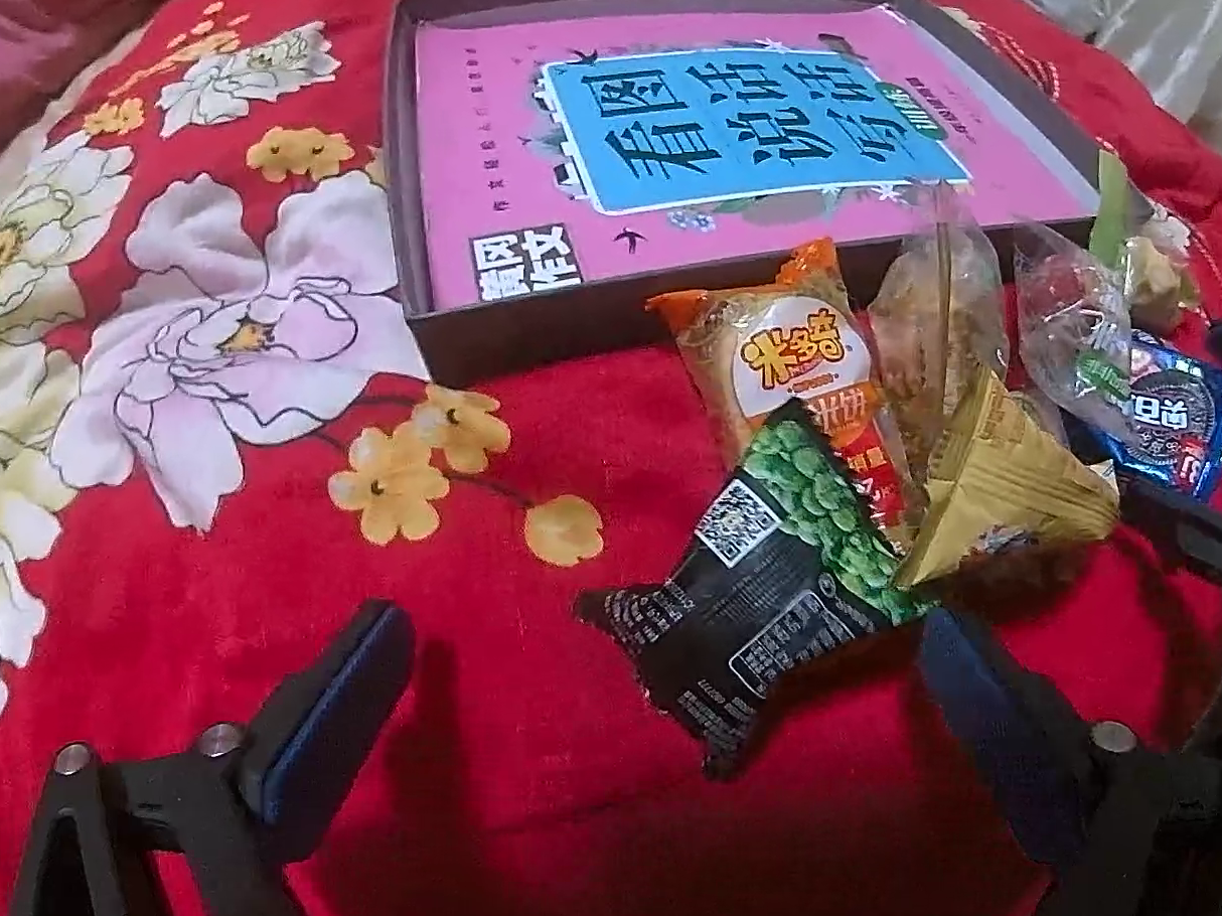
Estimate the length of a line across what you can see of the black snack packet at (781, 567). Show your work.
Real size ≈ 5.9 cm
Endpoints: (641, 684), (865, 499)
Apparent size = √((865 − 641)² + (684 − 499)²) = 291 px
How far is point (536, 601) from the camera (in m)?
0.13
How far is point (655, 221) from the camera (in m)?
0.20
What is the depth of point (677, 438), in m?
0.15
